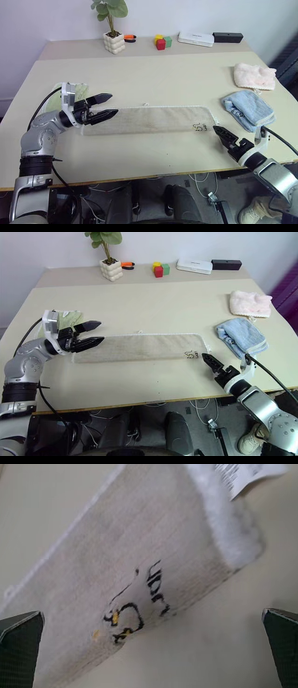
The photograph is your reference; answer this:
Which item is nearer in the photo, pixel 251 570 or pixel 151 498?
pixel 251 570

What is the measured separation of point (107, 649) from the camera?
0.170 meters

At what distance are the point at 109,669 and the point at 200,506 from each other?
94 mm

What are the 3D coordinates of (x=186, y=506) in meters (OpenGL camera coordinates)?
(0.017, 0.031, -0.148)

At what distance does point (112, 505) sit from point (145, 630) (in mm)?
91

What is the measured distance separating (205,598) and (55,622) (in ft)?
0.439

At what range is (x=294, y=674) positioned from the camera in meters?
0.083

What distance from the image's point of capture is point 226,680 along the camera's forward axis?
11.3 cm

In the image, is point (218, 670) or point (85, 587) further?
point (85, 587)

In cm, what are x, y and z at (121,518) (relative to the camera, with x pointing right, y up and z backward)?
(-1.6, 3.4, -19.0)

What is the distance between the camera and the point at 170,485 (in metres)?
0.161

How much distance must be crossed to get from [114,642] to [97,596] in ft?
0.117

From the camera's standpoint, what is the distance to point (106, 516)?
0.673ft

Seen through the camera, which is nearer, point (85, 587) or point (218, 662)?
point (218, 662)

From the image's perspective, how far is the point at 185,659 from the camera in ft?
0.424

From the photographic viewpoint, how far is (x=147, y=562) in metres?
0.158

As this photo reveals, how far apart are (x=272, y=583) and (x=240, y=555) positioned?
17 millimetres

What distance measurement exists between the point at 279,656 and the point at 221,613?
35 millimetres

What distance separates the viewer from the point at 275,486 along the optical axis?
12.1cm

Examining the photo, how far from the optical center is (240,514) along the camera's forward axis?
127mm

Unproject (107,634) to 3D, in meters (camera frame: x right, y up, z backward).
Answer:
(-0.023, -0.032, -0.172)
